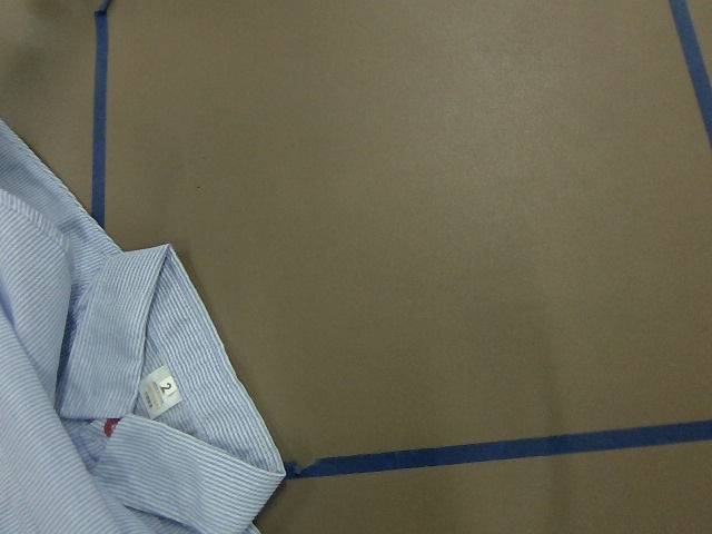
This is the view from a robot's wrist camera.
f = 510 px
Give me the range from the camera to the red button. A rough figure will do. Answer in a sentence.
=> The red button sits 0.31 m from the camera.
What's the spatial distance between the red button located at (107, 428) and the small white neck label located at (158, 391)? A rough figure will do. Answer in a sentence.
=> The straight-line distance between the red button and the small white neck label is 0.04 m.
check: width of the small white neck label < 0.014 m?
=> nope
